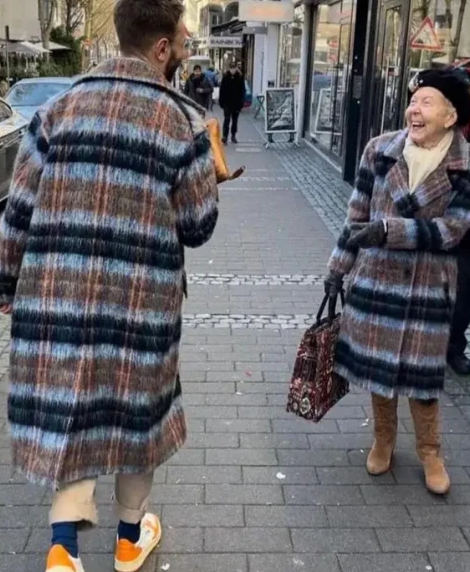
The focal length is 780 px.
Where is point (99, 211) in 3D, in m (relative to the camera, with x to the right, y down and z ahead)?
(-0.39, -0.21, 2.20)

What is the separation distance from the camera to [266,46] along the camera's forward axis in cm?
2696

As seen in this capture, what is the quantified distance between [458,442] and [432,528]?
82 cm

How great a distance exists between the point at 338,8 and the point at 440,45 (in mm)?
6396

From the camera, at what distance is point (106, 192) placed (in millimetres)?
2198

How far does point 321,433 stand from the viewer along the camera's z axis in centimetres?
390

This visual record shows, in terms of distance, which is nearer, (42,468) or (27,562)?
(42,468)

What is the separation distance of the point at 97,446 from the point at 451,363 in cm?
292

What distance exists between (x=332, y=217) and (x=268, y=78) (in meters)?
18.5

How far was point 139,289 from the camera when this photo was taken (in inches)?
89.2

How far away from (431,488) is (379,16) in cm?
844

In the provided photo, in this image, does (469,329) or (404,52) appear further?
(404,52)

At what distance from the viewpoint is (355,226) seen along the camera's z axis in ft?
10.7

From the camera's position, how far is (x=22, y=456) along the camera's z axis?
2362mm

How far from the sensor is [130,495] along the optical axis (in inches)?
103

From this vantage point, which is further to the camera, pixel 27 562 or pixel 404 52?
pixel 404 52

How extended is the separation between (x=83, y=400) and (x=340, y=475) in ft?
5.32

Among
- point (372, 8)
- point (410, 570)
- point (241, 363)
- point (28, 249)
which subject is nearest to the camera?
point (28, 249)

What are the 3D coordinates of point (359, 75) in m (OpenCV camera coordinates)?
(1.85, -3.13, 11.54)

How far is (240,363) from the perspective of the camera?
4.79 m

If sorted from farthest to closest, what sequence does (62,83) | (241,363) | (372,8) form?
(62,83)
(372,8)
(241,363)

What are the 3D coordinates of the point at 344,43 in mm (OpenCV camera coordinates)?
(1814, -4018, 12836)

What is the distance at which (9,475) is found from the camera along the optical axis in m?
3.45
